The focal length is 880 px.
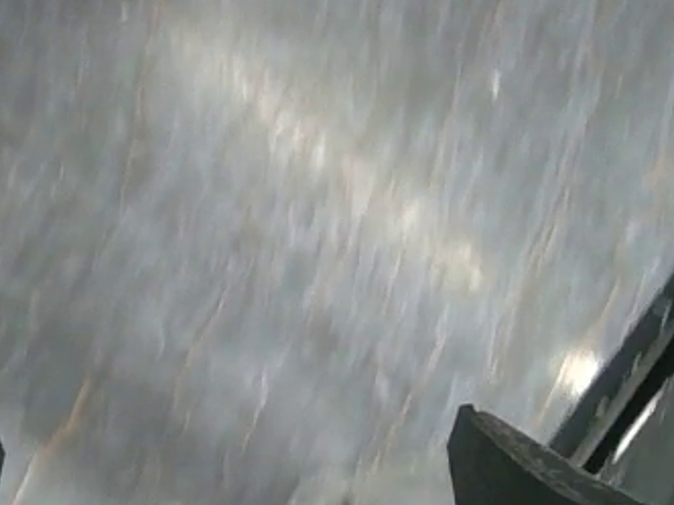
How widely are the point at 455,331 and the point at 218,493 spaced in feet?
0.387

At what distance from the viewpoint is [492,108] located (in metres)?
0.364

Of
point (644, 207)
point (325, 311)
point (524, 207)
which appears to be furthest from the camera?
point (644, 207)

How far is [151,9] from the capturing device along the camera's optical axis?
30.7 centimetres

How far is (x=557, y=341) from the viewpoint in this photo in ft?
1.281

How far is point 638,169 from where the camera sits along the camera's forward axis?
39.6 cm

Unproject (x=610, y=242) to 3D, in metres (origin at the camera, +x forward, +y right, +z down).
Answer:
(0.395, 0.116, -0.004)

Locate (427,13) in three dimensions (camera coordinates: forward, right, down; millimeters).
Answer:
(349, 33, -91)

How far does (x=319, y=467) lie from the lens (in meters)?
0.352

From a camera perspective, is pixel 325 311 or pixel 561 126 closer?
pixel 325 311

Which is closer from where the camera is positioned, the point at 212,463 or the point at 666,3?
the point at 212,463

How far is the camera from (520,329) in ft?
1.253

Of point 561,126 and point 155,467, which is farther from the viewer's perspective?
point 561,126

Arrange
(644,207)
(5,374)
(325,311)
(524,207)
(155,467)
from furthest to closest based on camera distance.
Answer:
(644,207)
(524,207)
(325,311)
(155,467)
(5,374)

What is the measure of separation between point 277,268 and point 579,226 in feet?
0.447

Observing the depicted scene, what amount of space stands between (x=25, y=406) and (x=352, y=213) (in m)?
0.143

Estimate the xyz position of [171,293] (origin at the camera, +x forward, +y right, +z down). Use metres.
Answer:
(0.320, -0.062, 0.015)

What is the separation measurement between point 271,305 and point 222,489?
0.247 feet

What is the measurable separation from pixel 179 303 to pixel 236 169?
5.4 cm

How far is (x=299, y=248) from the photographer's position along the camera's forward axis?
33.9 cm

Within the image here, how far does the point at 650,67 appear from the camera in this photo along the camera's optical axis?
0.392 m

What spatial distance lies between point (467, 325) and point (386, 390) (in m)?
0.044

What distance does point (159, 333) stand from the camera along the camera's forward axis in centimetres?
32.0
